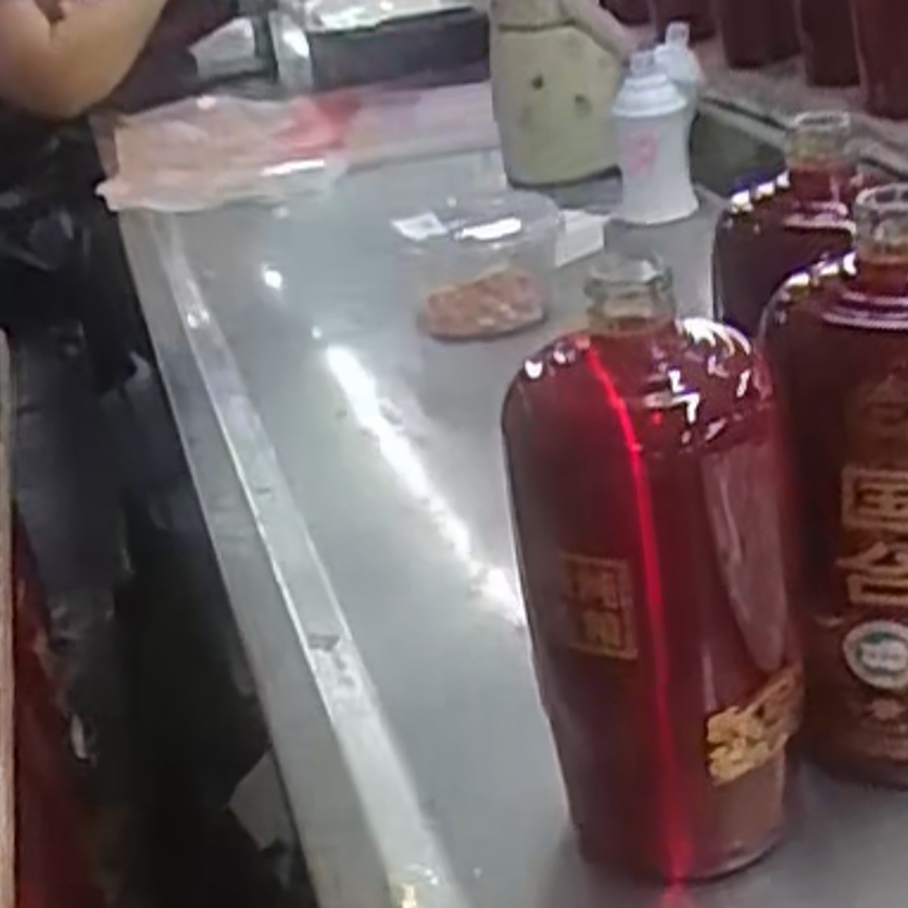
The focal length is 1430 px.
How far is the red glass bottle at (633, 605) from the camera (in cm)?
43.3
